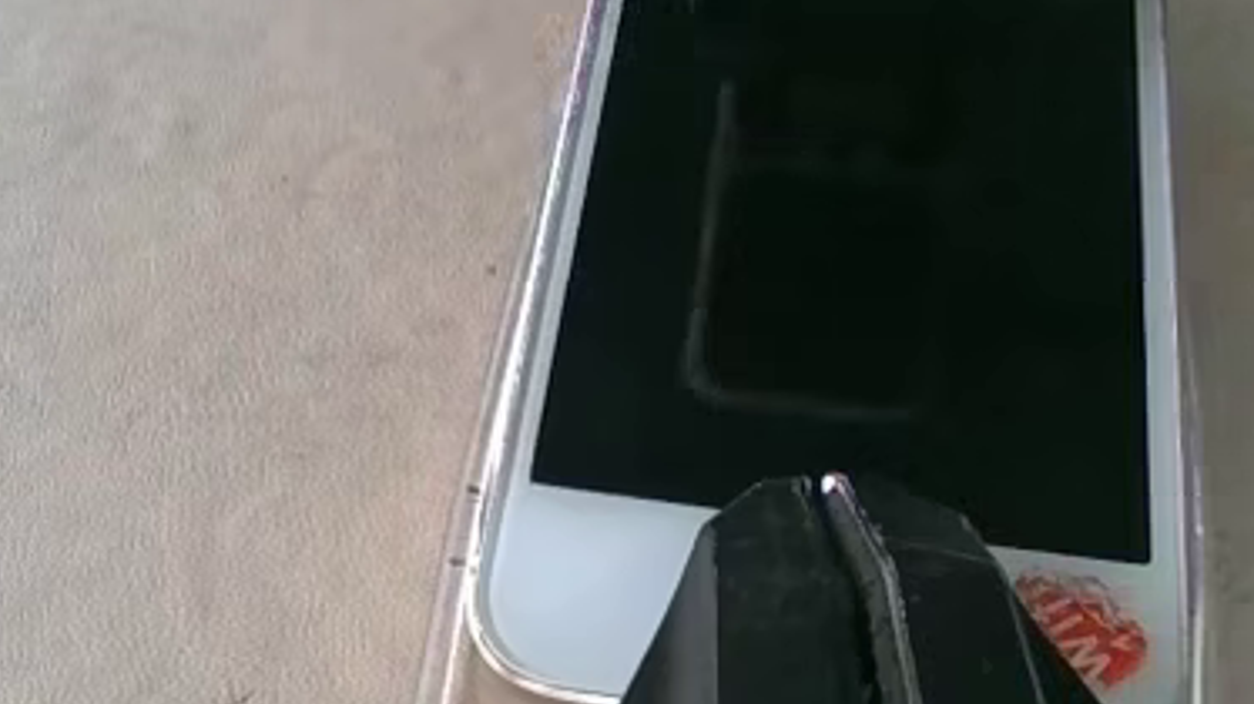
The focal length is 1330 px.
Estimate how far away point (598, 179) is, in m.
0.119
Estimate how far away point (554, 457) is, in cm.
10.5
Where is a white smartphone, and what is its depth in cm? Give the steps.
Position in the image: (870, 142)
Edges: (558, 161), (1174, 261)
Size in the image = sqrt((1174 - 558)**2 + (261 - 161)**2) = 624 px
Real size ~ 5.5 cm
Depth = focal length * real size / size in the image = 1330 * 5.5 / 624 = 11.7 cm
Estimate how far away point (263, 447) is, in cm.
12.1
